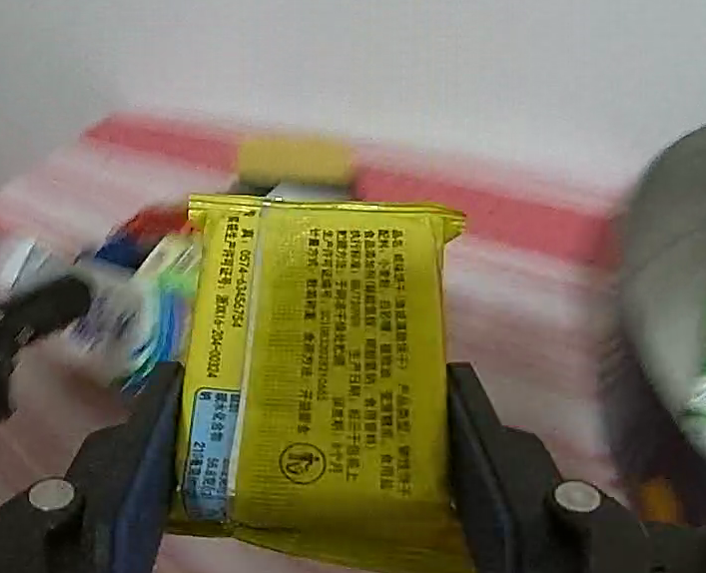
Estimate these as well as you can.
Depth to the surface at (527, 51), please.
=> around 0.348 m
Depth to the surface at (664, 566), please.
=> around 0.070 m
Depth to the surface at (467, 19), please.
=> around 0.353 m
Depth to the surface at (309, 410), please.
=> around 0.106 m
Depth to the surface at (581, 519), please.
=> around 0.075 m
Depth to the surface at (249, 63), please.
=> around 0.465 m
